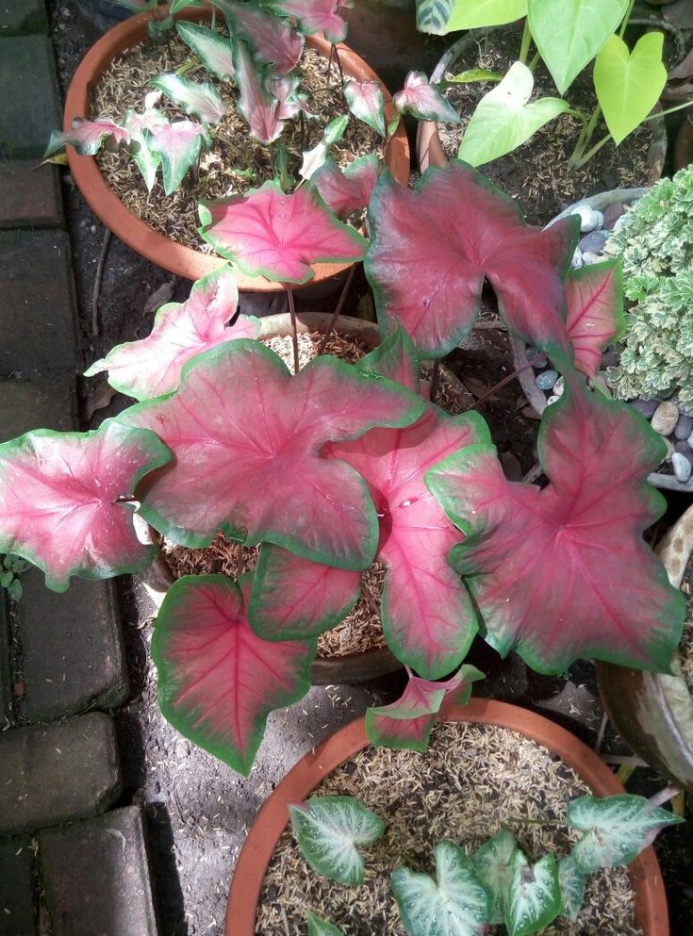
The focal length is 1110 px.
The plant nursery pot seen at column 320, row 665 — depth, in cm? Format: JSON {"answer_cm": 76.4}
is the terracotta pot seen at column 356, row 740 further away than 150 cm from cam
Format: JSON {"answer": false}
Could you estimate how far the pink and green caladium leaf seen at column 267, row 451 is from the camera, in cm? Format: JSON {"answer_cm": 62.6}
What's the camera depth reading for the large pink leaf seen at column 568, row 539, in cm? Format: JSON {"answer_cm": 63.2}
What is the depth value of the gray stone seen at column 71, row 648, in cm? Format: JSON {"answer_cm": 86.9}
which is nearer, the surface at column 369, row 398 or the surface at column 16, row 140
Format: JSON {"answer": "surface at column 369, row 398"}
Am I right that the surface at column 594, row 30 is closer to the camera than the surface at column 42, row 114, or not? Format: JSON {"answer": true}
